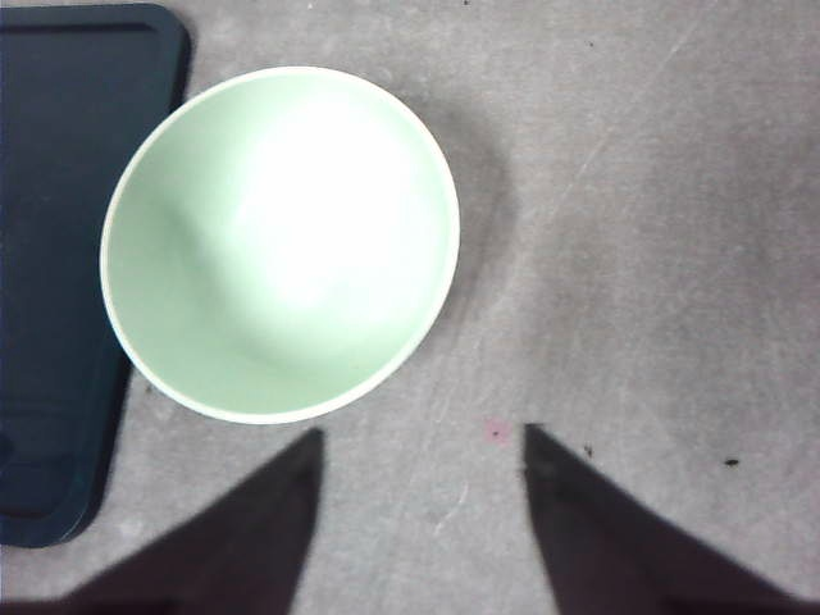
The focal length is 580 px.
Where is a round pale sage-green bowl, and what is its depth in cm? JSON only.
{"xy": [279, 246], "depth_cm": 27.6}
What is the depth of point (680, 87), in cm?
26.0
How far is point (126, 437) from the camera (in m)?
0.265
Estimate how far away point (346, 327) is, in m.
0.262
